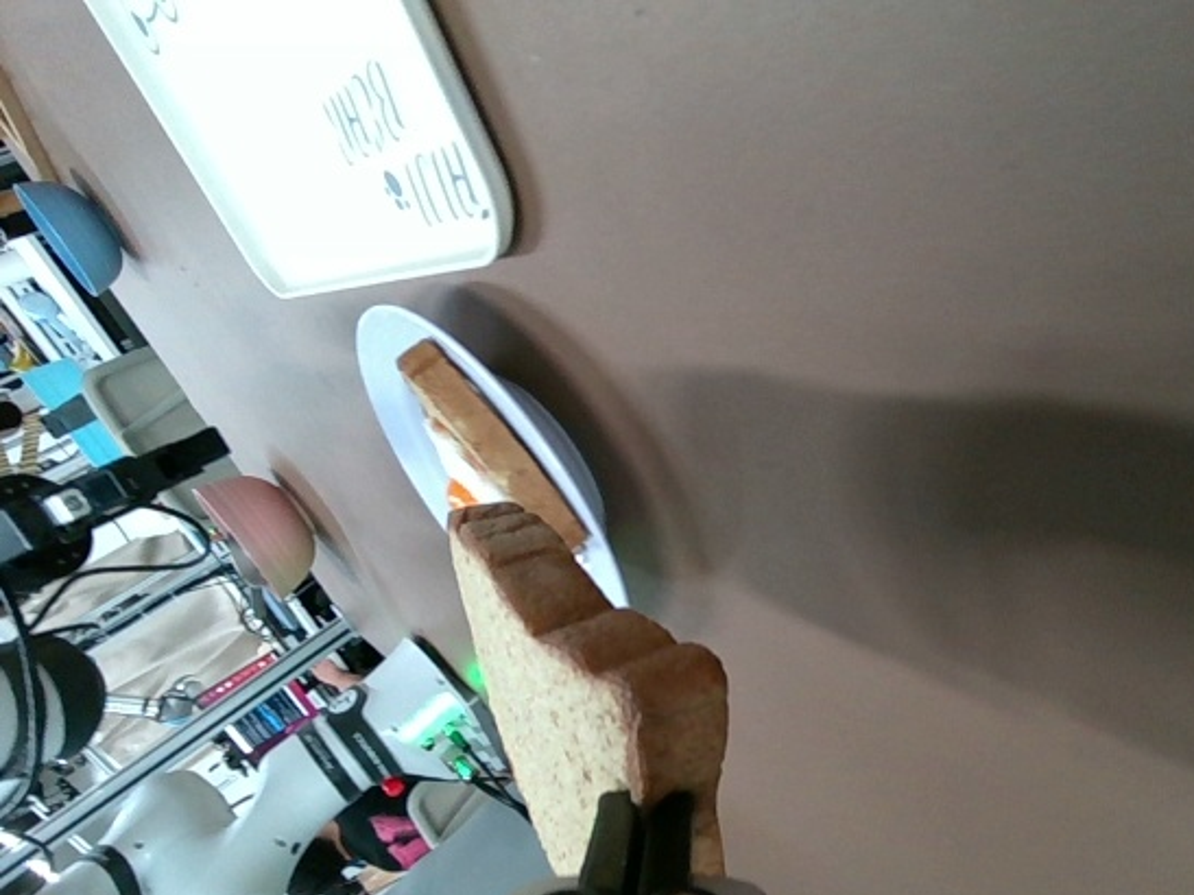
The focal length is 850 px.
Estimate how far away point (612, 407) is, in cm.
36.3
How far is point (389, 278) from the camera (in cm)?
43.0
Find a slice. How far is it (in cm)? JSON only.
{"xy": [463, 415], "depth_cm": 36.8}
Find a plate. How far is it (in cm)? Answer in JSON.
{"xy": [389, 328], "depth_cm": 40.8}
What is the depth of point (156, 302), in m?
1.083
